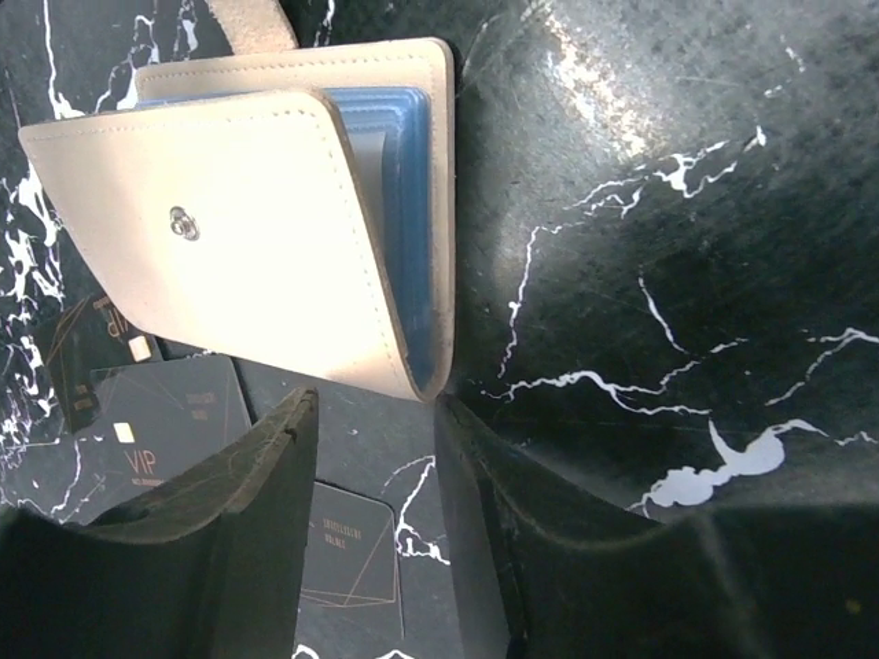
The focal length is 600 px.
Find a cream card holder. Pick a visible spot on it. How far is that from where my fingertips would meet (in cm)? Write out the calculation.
Where the fingertips would meet: pixel (374, 405), depth ≈ 14.9 cm
Cream card holder: pixel (221, 199), depth ≈ 12.5 cm
Ahead = object depth - fingertip depth = 12.5 - 14.9 = -2.4 cm
Right of the fingertips ≈ -3.2 cm
Down from the fingertips ≈ -4.6 cm
Straight-line distance = √(ahead² + right² + down²) = √((-2.4)² + (-3.2)² + (-4.6)²) = 6.1 cm
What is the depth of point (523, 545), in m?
0.061
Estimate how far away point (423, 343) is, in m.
0.139
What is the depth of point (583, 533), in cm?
6.5
